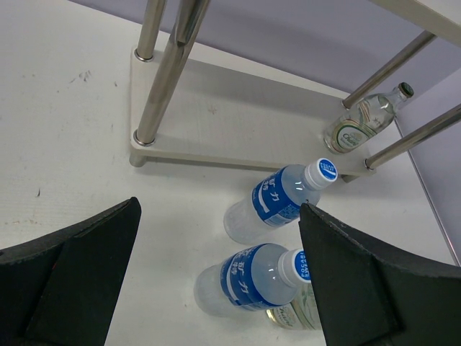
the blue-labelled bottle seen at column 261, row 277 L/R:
right
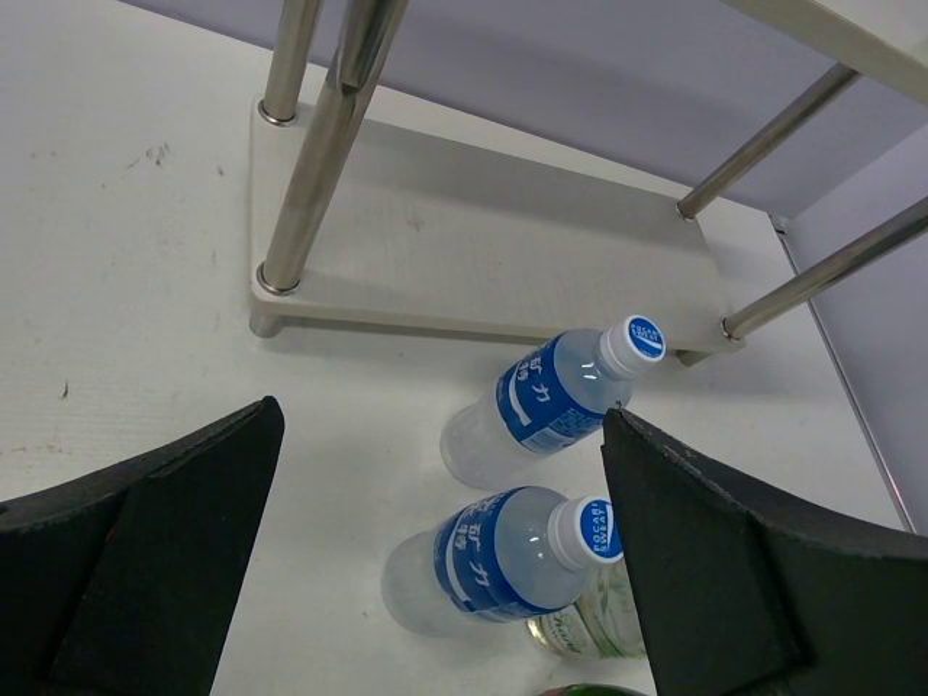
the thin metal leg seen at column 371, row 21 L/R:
left
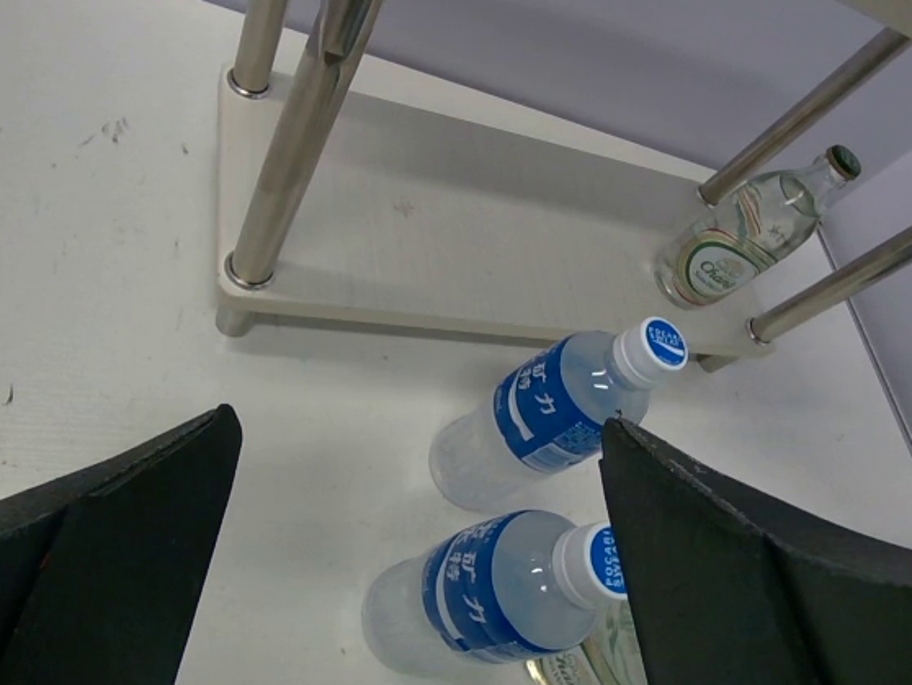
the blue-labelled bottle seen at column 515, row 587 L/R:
right
